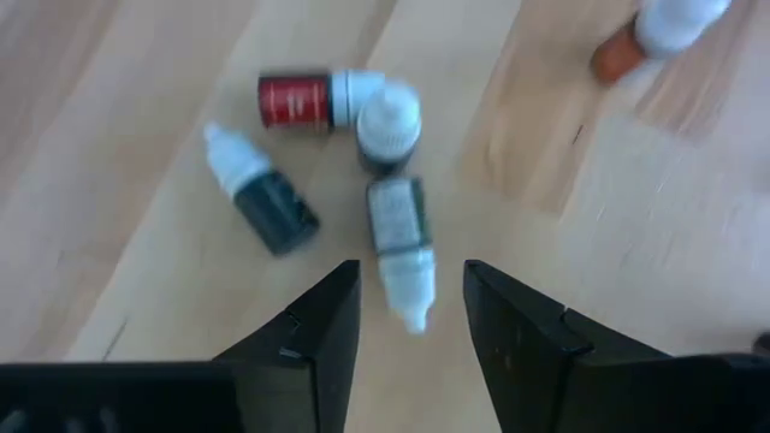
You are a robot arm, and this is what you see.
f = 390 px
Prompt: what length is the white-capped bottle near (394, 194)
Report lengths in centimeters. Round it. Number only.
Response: 5

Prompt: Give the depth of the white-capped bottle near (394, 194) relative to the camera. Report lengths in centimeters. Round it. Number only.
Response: 12

